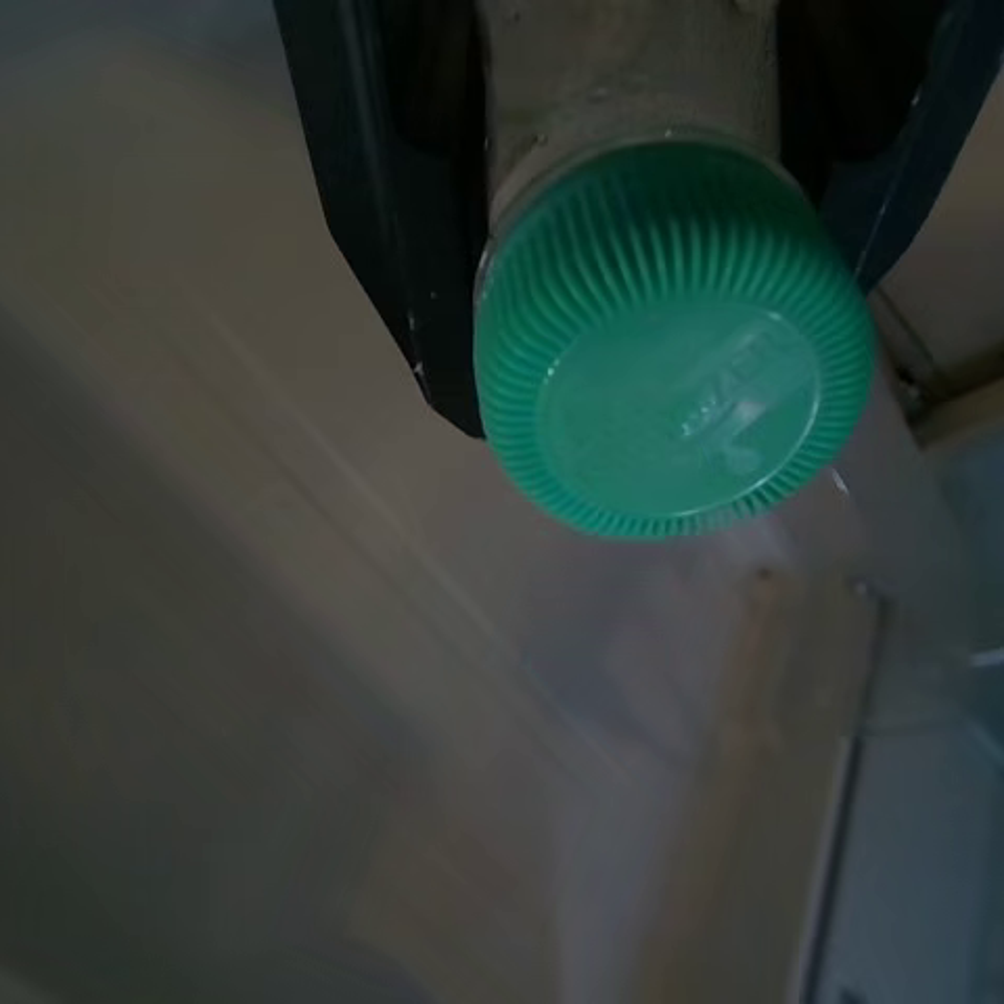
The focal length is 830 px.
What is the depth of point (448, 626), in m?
0.334
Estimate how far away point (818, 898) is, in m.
0.365
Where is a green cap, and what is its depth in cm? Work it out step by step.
Pixel: (672, 323)
Endpoints: (489, 443), (832, 246)
Apparent span = √((832 - 489)² + (443 - 246)²) = 396 px
Actual span ≈ 3.1 cm
Depth = focal length · actual span / apparent span = 830 · 3.1 / 396 = 6.5 cm
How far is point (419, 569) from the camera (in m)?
0.330
